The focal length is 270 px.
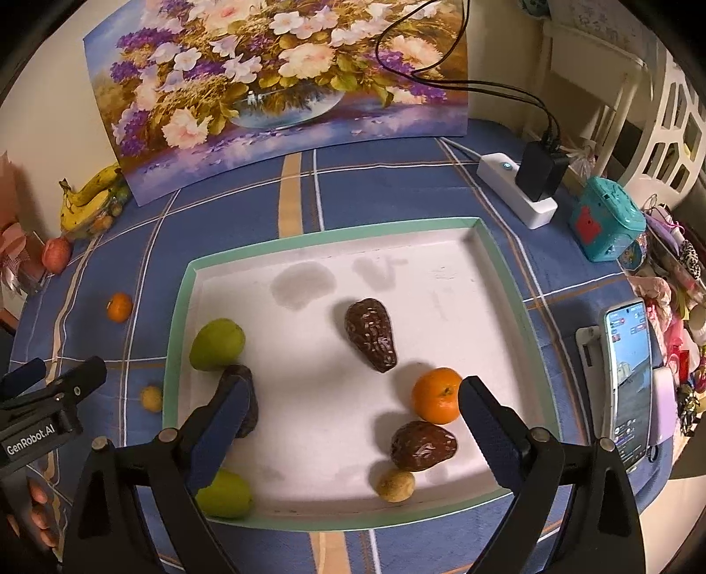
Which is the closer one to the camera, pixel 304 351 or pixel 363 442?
pixel 363 442

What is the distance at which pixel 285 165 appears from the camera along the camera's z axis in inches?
13.54

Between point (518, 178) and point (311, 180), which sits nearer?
point (518, 178)

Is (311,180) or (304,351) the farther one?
(311,180)

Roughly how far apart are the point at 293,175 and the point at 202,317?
0.216m

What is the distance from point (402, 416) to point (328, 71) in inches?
16.34

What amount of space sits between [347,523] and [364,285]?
0.191 meters

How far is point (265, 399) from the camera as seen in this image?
0.639 ft

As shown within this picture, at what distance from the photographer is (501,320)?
21.0 centimetres

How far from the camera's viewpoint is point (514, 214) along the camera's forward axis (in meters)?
0.274

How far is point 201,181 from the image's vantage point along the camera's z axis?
14.12 inches

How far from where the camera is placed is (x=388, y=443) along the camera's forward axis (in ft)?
0.569

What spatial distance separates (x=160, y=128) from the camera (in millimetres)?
273

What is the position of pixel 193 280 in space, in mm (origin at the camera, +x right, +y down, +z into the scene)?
(-159, -23, 238)

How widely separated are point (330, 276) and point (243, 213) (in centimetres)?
14.8

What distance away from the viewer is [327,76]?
27.6 centimetres

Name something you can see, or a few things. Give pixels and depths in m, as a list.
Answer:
- tray (177, 309): 0.211 m

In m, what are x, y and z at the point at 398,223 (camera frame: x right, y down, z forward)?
(0.042, -0.071, 0.233)
